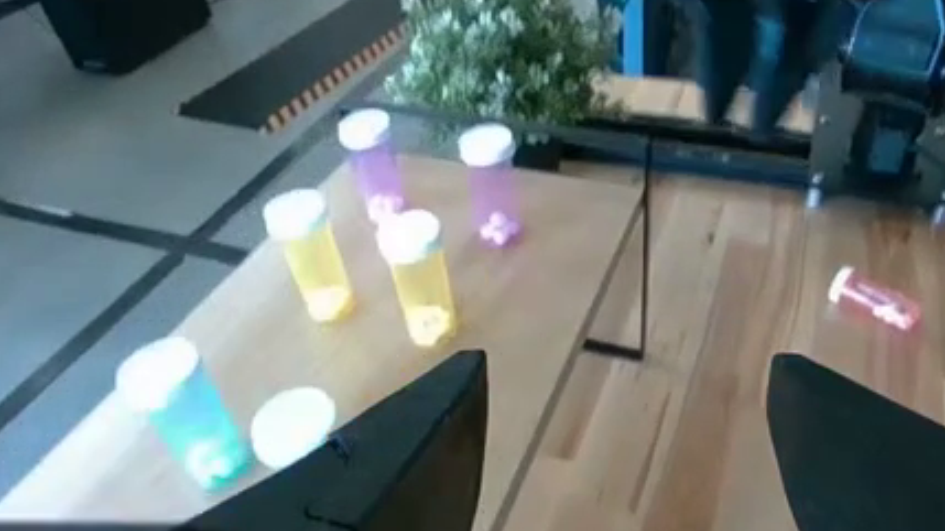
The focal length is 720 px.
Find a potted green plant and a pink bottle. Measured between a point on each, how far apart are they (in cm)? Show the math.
Potted green plant: at (507, 49), depth ≈ 52.3 cm
Pink bottle: at (487, 144), depth ≈ 35.4 cm
Difference in the image plane ≈ 9.8 cm
Depth difference = 52.3 - 35.4 = 16.9 cm
Total distance = √(difference in the image plane² + depth difference²) = √(9.8² + 16.9²) = 19.5 cm
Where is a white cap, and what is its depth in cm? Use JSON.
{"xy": [291, 424], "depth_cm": 22.4}
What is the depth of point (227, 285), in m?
0.373
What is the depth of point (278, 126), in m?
2.442
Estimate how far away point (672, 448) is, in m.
0.450
